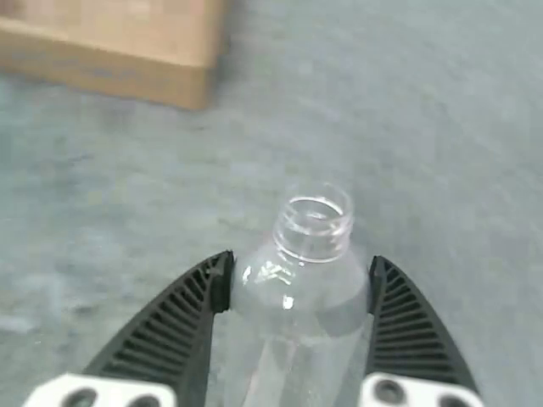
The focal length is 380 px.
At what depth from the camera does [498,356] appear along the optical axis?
267mm

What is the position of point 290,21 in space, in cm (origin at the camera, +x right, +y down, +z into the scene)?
(0.8, -15.3, 32.1)

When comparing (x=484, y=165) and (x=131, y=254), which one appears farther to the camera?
(x=484, y=165)

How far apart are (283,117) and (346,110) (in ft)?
0.170

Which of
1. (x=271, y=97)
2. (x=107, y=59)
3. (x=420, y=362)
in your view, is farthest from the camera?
(x=271, y=97)

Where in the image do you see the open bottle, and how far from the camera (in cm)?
[299, 292], 12.0 cm

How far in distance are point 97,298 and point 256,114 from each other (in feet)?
0.541

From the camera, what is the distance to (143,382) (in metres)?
0.078

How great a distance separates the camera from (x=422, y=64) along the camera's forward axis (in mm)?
331

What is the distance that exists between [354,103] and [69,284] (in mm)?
239

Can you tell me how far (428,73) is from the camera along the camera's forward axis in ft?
1.083

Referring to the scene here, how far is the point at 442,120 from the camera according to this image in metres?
0.318

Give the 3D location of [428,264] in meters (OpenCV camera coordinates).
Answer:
(0.107, 0.043, 0.278)

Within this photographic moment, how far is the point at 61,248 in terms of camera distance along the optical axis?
0.239 metres

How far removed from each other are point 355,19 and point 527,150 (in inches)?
7.27

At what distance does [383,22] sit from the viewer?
339mm

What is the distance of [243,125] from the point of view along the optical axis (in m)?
0.284

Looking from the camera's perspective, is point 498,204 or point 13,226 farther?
point 498,204
